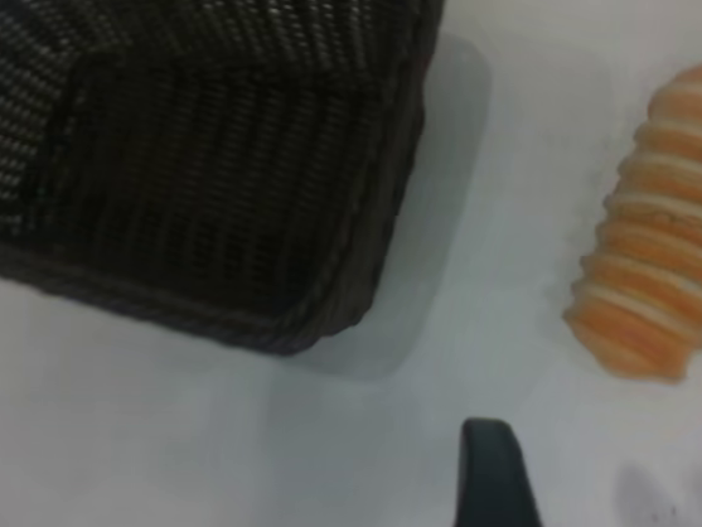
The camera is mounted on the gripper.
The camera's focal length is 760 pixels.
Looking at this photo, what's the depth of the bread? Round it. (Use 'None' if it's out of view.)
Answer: In camera coordinates, the bread has a depth of 0.32 m.
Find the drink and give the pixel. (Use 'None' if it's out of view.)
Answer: None
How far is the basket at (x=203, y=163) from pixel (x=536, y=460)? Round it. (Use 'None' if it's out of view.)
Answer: Measured in 3D, the distance from the basket at (x=203, y=163) to pixel (x=536, y=460) is 0.26 m.
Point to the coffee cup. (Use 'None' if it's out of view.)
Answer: None
